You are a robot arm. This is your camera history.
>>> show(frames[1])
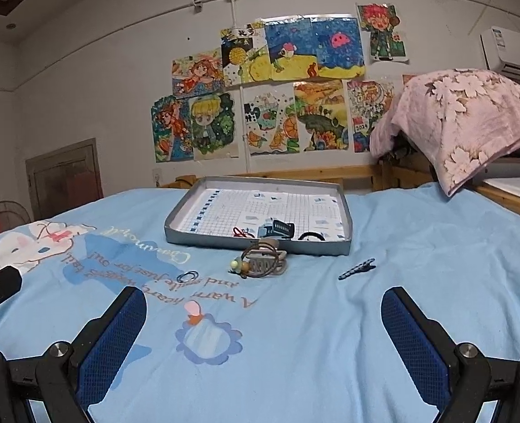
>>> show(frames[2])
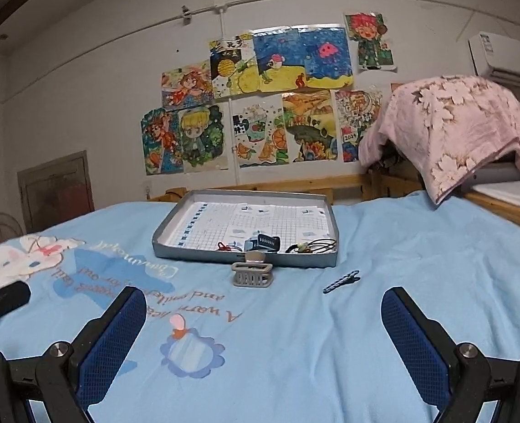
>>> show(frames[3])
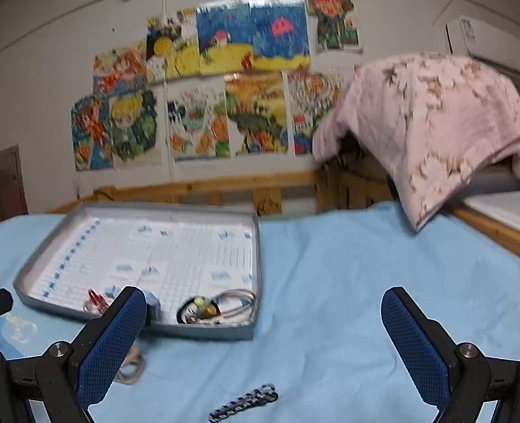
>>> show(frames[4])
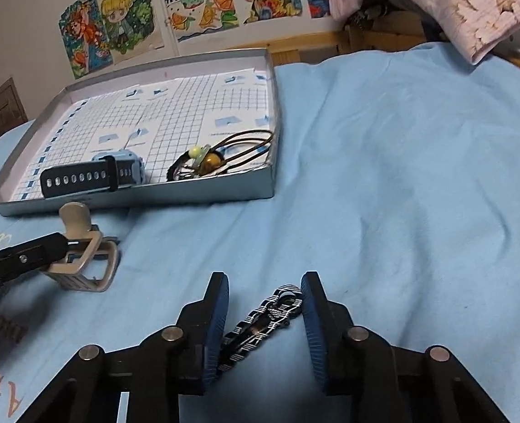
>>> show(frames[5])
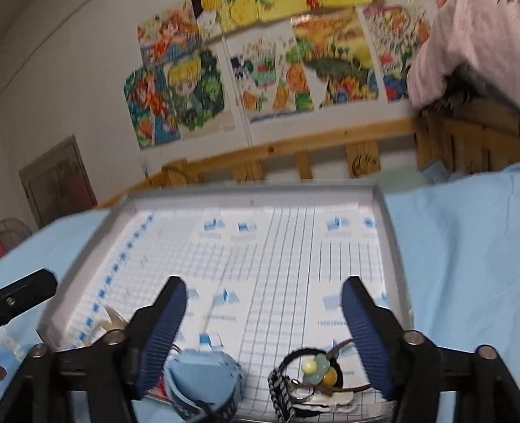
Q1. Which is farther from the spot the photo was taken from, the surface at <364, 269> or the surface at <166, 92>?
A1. The surface at <166, 92>

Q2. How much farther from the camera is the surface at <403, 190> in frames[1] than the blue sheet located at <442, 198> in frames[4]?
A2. 54.6 centimeters

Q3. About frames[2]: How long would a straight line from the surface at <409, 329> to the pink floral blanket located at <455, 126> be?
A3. 70.6 centimeters

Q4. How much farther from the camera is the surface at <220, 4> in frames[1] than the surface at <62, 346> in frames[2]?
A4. 122.4 centimeters

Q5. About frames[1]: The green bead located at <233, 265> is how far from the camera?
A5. 41.3 centimeters

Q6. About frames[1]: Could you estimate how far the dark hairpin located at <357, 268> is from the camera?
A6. 37.2 centimeters

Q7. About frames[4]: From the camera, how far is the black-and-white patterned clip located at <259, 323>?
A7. 10.7 centimeters

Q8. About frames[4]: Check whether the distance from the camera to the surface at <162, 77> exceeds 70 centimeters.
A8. No

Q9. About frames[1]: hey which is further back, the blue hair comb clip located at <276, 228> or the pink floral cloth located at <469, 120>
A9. The pink floral cloth

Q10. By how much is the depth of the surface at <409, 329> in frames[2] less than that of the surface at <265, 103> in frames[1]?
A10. 130.8 centimeters

